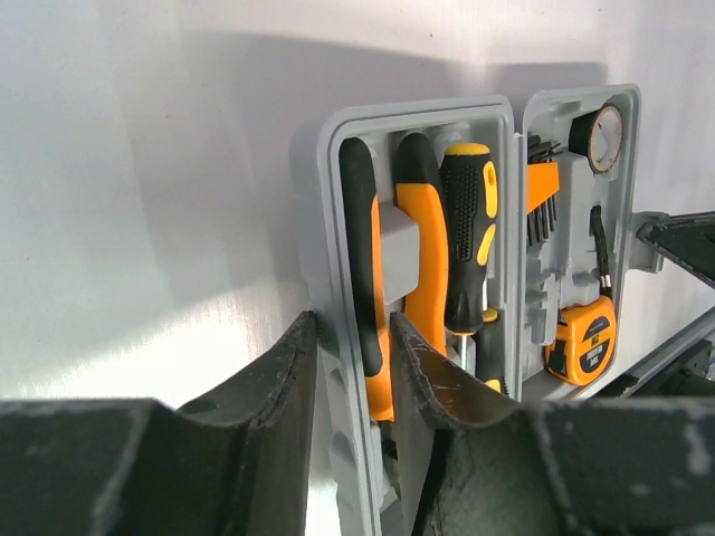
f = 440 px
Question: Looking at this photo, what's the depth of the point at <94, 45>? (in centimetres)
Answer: 12.7 cm

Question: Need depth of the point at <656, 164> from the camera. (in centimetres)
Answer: 36.3 cm

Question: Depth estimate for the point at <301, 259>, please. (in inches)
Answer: 6.1 in

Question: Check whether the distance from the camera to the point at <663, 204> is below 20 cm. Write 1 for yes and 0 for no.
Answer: 0

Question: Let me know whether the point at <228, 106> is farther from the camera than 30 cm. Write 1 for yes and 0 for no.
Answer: 0

